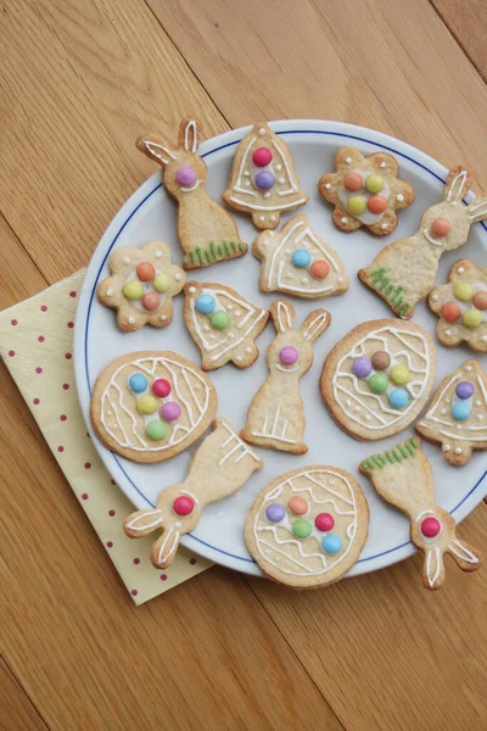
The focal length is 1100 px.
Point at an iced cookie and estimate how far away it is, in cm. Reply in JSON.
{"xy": [420, 508], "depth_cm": 65.0}
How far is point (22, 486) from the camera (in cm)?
67.1
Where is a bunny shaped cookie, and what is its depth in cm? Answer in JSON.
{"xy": [194, 199], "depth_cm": 64.6}
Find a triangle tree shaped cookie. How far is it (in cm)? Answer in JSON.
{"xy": [263, 178], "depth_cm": 64.4}
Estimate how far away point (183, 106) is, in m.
0.678
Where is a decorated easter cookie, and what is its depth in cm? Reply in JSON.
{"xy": [195, 491], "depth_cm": 64.4}
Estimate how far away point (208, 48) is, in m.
0.680
